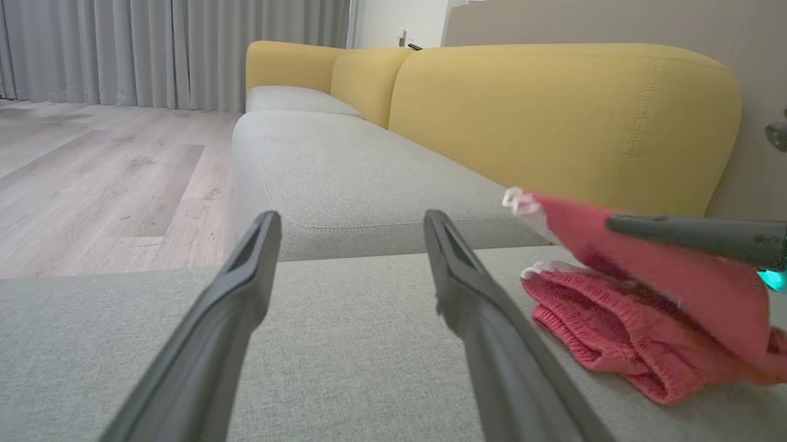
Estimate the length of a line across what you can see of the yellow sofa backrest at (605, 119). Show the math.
Real size: about 110.5 cm
Endpoints: (395, 82), (733, 143)
Size in pixels = sqrt((733 - 395)^2 + (143 - 82)^2) = 343 px
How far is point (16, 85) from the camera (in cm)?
292.0
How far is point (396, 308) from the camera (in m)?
0.30
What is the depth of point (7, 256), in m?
0.94
